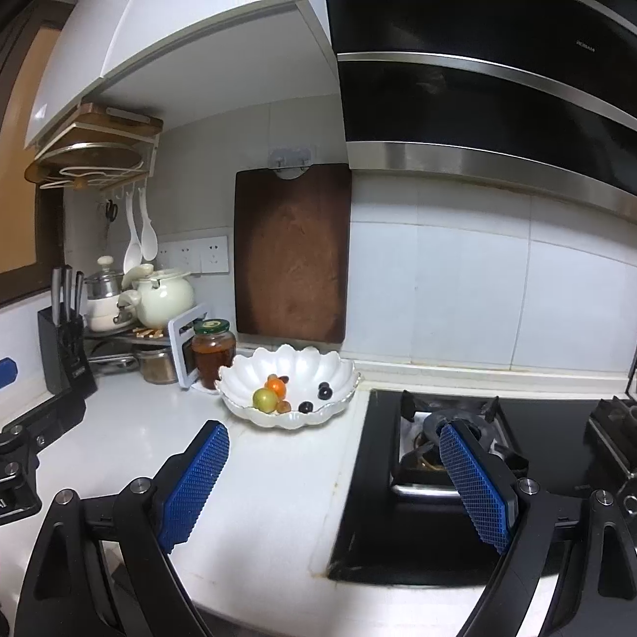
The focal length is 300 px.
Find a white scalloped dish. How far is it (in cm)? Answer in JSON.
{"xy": [306, 368], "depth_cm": 70.2}
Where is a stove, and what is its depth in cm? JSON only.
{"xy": [407, 529], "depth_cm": 31.4}
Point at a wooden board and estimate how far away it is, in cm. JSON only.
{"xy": [290, 224], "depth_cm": 61.6}
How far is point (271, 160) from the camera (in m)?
0.599
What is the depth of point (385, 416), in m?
0.568
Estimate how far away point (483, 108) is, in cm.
35.3
